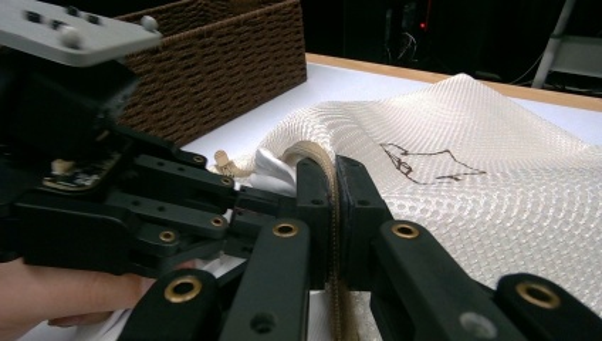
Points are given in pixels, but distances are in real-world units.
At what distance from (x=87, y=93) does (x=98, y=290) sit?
8.7 centimetres

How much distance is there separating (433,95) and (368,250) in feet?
0.964

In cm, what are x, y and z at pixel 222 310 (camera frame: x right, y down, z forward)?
(-1.5, 2.7, 6.0)

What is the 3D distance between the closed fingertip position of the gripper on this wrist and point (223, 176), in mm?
76

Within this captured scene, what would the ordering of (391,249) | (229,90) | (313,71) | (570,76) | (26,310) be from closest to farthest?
(391,249), (26,310), (229,90), (313,71), (570,76)

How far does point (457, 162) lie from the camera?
0.858ft

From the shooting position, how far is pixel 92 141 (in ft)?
0.431

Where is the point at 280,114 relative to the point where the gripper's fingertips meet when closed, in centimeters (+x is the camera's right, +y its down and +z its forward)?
(-3.5, -8.0, 29.7)

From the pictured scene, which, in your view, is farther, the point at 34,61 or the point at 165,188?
the point at 165,188

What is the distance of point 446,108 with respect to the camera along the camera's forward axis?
312 millimetres

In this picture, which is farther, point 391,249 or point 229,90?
point 229,90

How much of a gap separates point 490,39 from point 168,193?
1.621 meters

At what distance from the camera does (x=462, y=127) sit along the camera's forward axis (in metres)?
0.293

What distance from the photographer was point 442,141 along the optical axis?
0.279 meters

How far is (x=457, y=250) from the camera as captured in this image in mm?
164

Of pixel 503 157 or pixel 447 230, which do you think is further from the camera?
pixel 503 157

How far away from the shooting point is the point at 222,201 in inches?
6.63

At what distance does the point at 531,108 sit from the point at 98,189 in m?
0.419

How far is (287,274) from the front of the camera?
5.8 centimetres

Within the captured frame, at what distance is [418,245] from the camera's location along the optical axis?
2.59 inches

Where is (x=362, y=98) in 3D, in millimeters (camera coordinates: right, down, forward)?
(84, -97, 418)

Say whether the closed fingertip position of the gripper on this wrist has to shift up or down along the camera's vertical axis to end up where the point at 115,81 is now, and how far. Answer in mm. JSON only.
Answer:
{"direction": "up", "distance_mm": 42}

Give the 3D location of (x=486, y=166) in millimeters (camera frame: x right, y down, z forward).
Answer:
(159, -3, 262)

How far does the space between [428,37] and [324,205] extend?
1.823 m

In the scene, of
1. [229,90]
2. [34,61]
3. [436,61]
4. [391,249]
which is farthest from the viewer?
[436,61]

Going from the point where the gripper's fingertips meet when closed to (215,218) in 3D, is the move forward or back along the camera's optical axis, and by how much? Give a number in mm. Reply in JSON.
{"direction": "forward", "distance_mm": 31}

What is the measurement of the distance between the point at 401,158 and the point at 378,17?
139.7 cm
